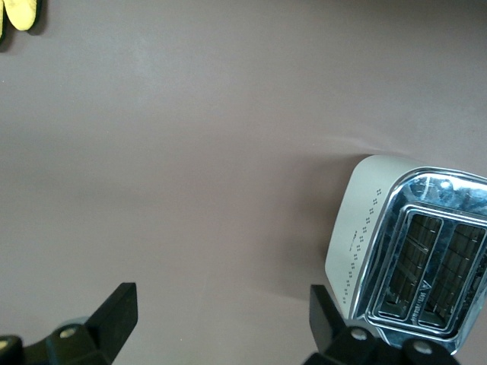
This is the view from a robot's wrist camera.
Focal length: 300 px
the toaster @ x=380, y=243 side relative to gripper (left/right) ... Right
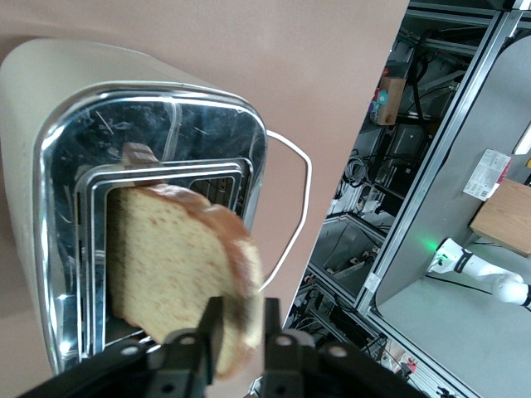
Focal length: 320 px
the toaster @ x=50, y=166 side relative to gripper (left/right) ... Left
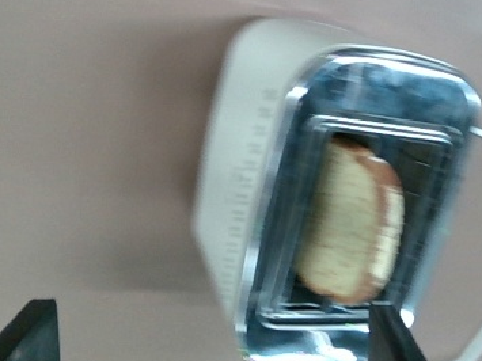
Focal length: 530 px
the toaster @ x=264, y=189 side relative to gripper (left/right) ... Right
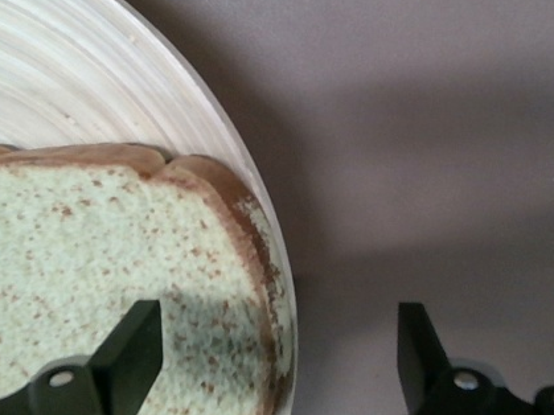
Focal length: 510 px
the plate @ x=24, y=69 side relative to gripper (left/right) ... Left
